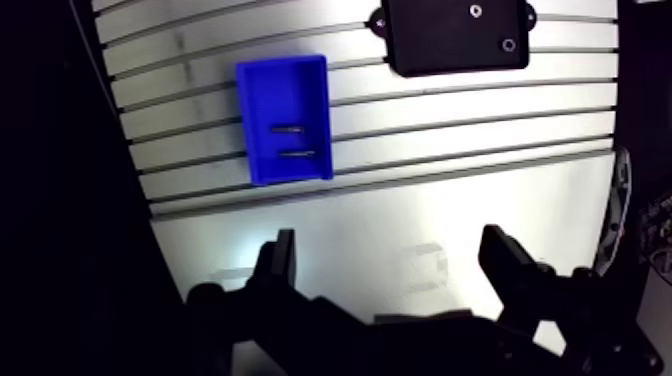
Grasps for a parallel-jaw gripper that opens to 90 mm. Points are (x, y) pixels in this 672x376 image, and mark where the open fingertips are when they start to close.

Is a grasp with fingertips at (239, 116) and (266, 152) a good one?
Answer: No

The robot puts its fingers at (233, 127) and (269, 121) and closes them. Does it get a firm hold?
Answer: Yes

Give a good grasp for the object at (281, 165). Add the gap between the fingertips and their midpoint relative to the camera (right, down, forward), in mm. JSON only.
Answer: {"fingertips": [[240, 125], [263, 123]], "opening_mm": 29, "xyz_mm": [-87, -83, 467]}

